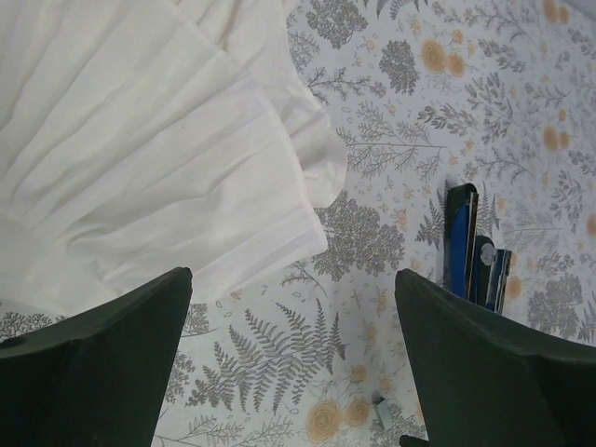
[INFO] point column 426, row 237 observed depth: 0.42 m
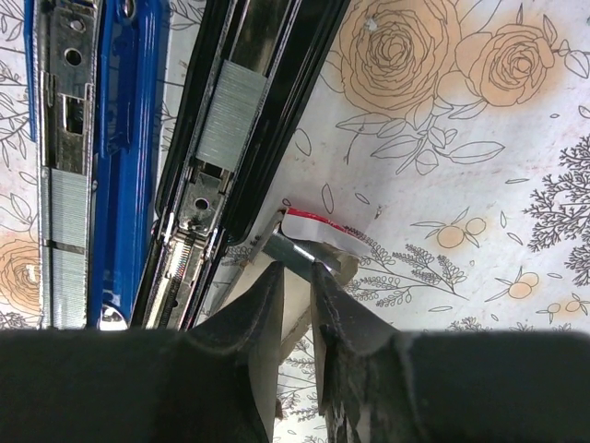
[INFO] point column 443, row 156 observed depth: 0.14 m
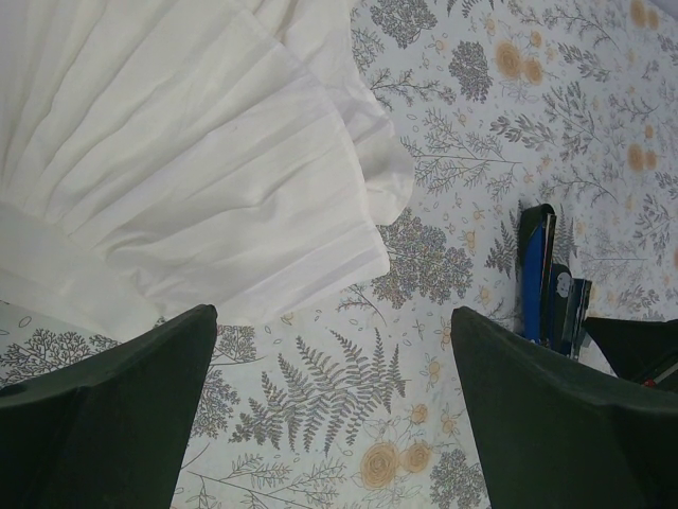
[INFO] point column 176, row 151 observed depth: 0.26 m
